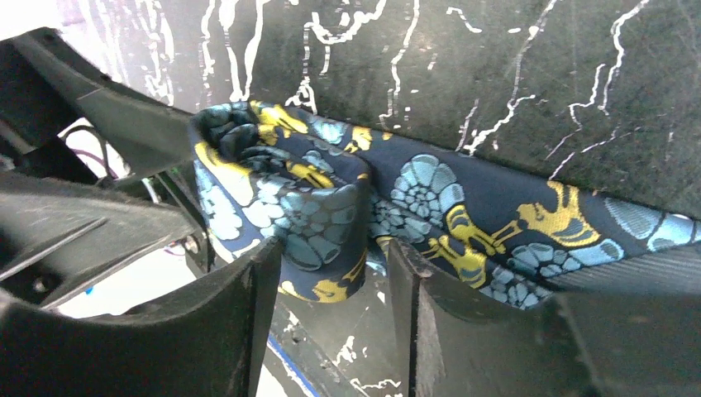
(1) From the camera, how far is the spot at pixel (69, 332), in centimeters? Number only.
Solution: 4.1
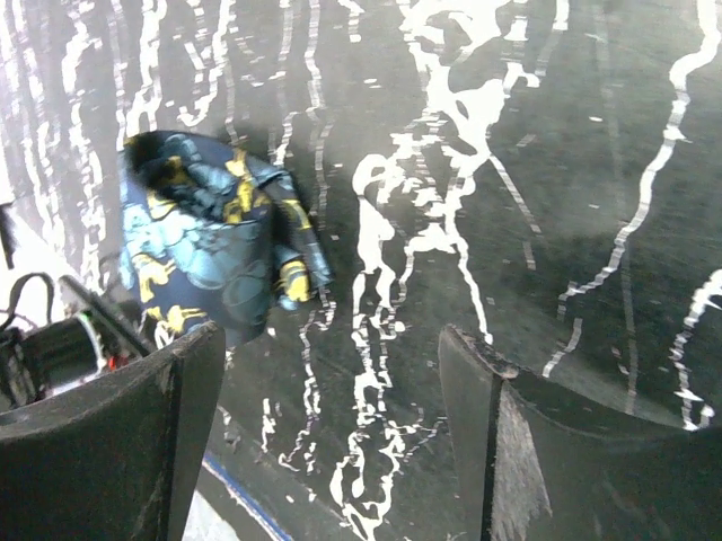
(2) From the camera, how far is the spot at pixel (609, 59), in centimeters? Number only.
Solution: 13.6
